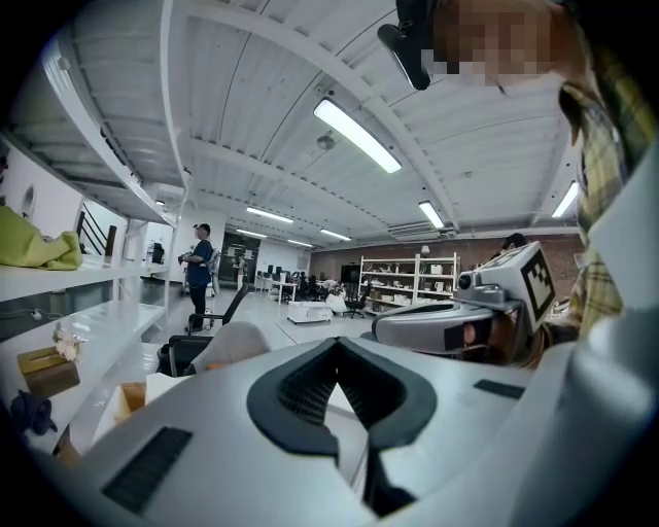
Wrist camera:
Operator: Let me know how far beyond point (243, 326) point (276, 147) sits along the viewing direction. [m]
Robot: 1.24 meters
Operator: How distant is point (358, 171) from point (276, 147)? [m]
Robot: 1.44 meters
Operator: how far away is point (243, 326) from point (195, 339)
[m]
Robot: 0.42 meters
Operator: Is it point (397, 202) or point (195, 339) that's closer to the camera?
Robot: point (195, 339)
